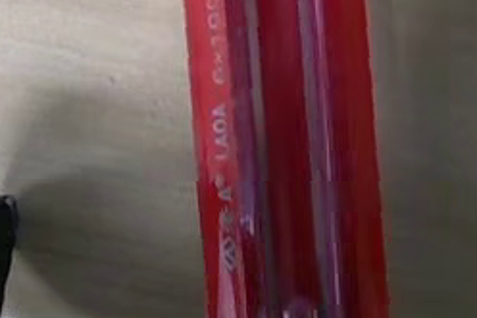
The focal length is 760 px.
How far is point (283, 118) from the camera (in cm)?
8.7
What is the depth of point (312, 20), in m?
0.086
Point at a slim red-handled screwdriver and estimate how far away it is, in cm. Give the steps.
Location: (283, 97)
Endpoints: (204, 254), (382, 242)
Size in the image = sqrt((382 - 204)^2 + (254 - 242)^2) = 178 px
Physical size ≈ 2.1 cm
Distance from the camera = focal length * physical size / size in the image = 760 * 2.1 / 178 = 9.0 cm
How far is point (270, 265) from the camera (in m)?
0.086
